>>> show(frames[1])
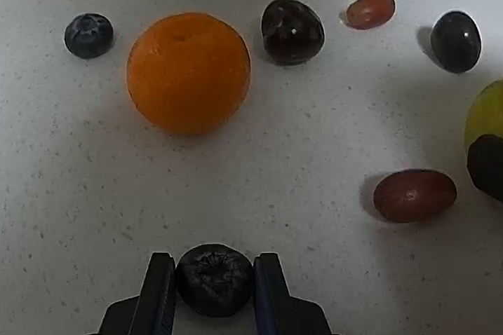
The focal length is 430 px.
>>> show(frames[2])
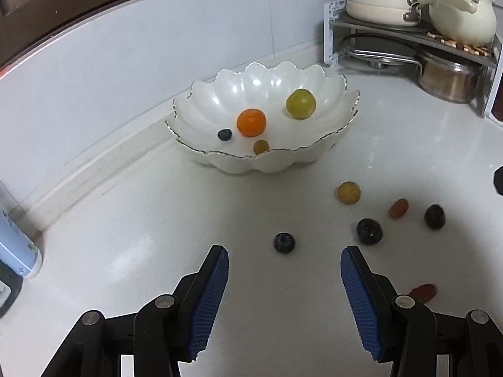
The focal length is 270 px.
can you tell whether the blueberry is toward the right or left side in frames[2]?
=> right
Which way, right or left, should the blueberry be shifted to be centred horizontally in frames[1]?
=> right
